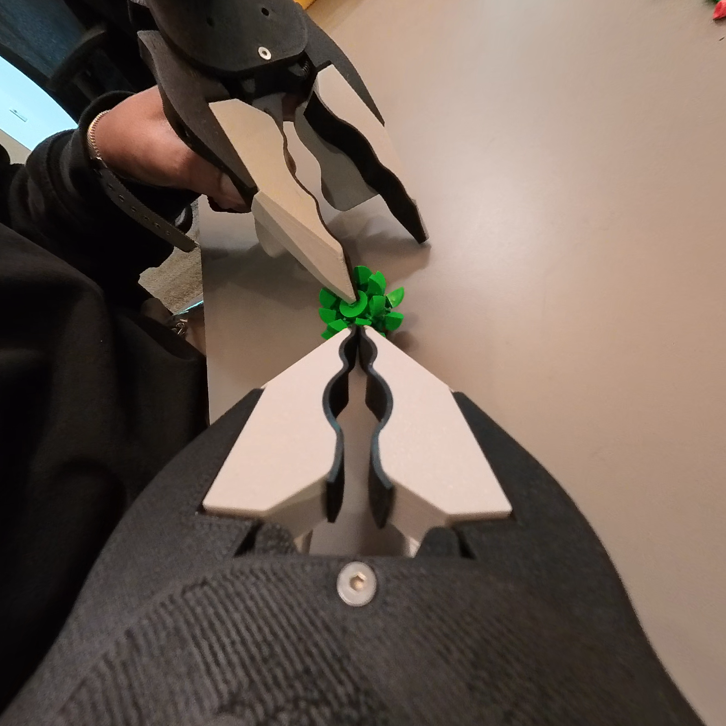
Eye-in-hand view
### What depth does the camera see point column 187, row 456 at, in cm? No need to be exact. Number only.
7

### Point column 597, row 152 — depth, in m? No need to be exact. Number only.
0.18

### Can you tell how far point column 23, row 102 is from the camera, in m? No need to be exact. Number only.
2.73

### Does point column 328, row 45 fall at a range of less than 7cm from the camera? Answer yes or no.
no

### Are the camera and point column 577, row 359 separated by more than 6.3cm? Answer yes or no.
yes

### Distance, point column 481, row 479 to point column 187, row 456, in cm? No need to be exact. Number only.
7

